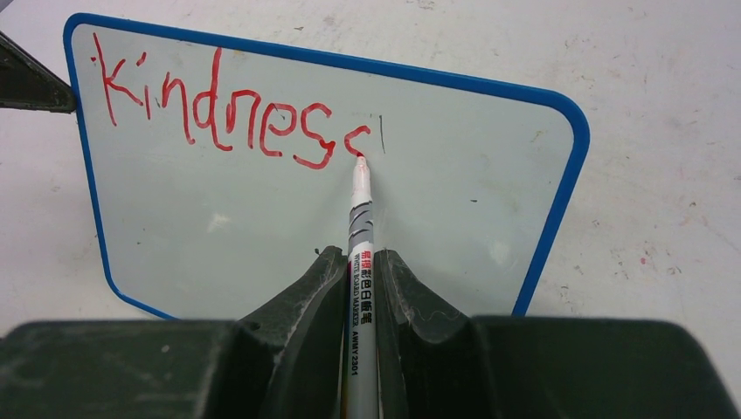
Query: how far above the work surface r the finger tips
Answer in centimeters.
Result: Around 16.9cm.
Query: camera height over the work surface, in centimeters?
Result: Around 31.0cm.
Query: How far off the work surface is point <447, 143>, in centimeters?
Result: Around 16.6cm.
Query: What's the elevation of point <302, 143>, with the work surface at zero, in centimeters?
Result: Around 15.0cm.
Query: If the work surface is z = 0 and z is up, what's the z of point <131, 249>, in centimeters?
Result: Around 6.2cm.
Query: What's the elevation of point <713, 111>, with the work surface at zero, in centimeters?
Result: Around 0.0cm.
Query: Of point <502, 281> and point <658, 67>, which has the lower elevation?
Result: Point <658, 67>.
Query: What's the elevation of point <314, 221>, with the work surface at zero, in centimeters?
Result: Around 11.9cm.
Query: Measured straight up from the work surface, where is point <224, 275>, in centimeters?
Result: Around 7.0cm.
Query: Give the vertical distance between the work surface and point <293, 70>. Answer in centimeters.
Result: Around 17.6cm.
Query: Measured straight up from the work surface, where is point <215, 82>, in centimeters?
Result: Around 16.4cm.
